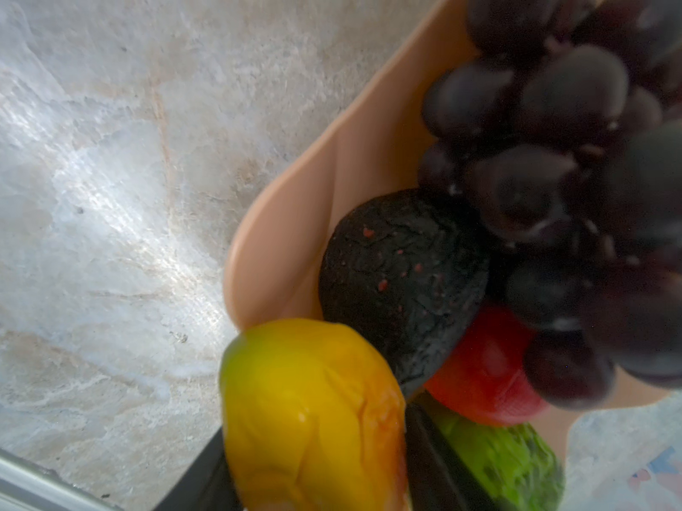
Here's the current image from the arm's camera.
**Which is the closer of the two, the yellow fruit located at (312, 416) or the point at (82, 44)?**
The yellow fruit located at (312, 416) is in front.

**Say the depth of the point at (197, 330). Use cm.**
It's about 14.4 centimeters away.

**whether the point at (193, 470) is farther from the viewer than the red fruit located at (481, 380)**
No.

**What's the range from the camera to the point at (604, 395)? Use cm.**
Estimated at 6.9 centimeters.

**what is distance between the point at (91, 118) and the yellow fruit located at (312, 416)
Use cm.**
Best guess: 12.4 centimeters.

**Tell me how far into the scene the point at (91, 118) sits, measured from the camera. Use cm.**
About 10.3 centimeters.

